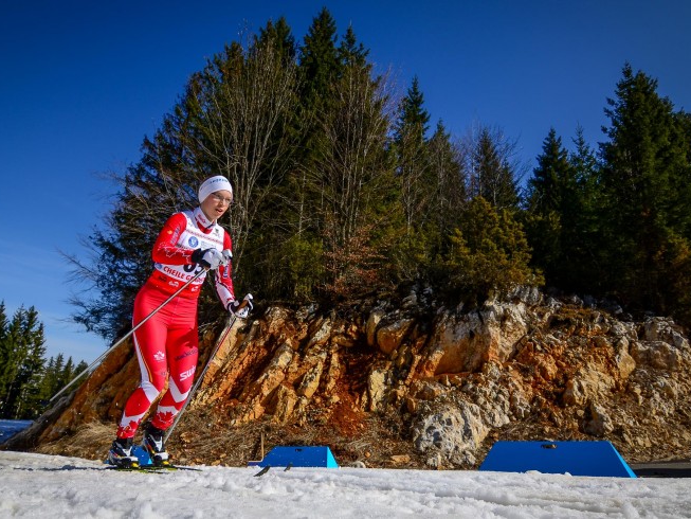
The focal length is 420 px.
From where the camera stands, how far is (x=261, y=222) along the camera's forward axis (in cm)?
1248

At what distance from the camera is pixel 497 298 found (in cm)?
963

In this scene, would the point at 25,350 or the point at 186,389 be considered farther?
the point at 25,350

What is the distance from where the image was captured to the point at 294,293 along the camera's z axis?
11124 mm

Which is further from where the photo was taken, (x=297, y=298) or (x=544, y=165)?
(x=544, y=165)

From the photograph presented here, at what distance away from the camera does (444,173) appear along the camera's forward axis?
2030cm

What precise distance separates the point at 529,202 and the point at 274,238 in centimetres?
1351

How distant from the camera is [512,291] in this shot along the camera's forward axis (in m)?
9.97

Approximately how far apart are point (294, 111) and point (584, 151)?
13.7 m

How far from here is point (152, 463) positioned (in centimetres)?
365

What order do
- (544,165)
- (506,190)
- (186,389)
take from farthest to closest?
(544,165) > (506,190) > (186,389)

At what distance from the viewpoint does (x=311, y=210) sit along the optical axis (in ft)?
41.5

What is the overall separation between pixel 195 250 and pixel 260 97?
9.51 meters

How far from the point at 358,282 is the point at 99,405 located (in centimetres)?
680

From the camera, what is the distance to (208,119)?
11.6 metres

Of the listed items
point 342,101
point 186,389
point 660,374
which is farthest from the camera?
point 342,101

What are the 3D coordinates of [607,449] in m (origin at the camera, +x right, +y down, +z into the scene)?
(2.29, 1.66, 3.78)

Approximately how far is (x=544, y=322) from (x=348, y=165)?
22.4ft

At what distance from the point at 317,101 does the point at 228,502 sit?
1374cm

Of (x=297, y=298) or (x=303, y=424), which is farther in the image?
(x=297, y=298)

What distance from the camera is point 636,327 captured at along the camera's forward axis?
9.43 metres

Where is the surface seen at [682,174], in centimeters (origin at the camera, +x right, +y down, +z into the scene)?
(1024, -260, 1325)

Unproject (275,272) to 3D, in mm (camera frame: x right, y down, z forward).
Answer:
(-1861, 347, 11137)
